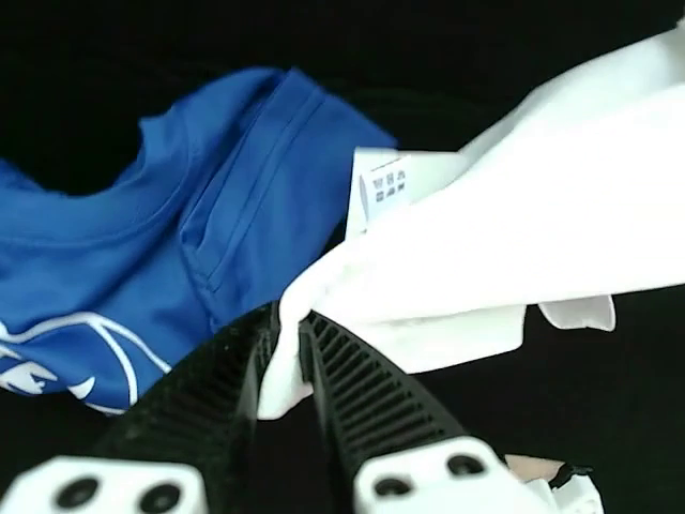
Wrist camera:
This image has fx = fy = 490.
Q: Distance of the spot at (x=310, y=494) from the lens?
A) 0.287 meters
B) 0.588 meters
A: A
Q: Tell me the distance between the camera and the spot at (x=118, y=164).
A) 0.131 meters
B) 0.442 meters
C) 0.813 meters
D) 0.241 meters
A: D
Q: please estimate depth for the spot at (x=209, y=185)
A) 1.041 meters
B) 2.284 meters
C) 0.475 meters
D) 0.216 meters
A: D
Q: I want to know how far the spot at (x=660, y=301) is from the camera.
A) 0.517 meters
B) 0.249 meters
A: B
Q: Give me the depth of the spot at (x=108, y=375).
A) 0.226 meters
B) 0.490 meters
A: A
